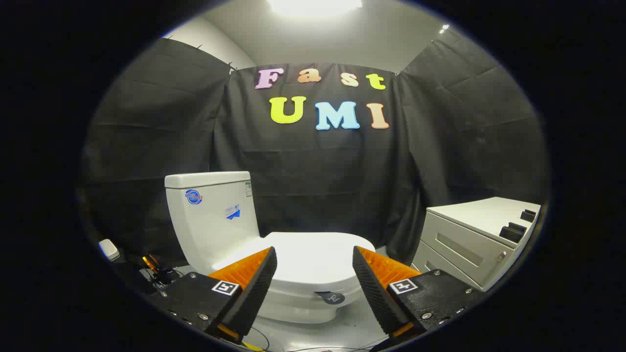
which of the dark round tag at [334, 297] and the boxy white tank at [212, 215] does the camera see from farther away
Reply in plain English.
That would be the boxy white tank.

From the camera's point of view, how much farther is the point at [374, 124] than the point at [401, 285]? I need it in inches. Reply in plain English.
45.2 inches farther.

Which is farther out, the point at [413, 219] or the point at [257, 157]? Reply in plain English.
The point at [257, 157] is the more distant one.

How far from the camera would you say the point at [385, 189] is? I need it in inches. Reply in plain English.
46.7 inches, roughly.

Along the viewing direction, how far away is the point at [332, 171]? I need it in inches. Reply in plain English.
Its depth is about 46.5 inches.

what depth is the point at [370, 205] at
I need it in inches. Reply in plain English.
46.3 inches.

